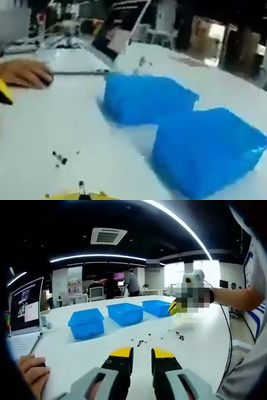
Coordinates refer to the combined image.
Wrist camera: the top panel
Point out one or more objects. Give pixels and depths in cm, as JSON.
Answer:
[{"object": "tiny dark resistor", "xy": [81, 183], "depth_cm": 19.9}]

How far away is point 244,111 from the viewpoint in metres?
0.518

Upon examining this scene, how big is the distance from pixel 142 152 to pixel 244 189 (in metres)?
0.163

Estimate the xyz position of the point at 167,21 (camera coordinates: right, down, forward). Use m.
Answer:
(0.894, -1.854, 4.456)

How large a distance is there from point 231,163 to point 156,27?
4772mm

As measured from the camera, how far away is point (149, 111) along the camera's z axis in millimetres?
343

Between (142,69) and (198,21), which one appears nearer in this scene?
(142,69)

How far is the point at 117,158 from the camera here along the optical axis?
25.5 cm

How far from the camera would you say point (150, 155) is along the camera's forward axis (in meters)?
0.273

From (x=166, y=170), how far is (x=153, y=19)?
15.774 ft

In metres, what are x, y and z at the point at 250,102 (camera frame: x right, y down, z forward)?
(0.417, 0.009, 0.610)

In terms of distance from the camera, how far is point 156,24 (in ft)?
15.013

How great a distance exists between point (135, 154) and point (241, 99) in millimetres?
525

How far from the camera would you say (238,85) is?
833 millimetres

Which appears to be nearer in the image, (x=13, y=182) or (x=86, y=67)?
(x=13, y=182)

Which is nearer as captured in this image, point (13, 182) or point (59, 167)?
point (13, 182)

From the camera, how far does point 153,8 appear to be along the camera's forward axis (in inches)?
176.60

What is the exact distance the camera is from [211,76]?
0.875m
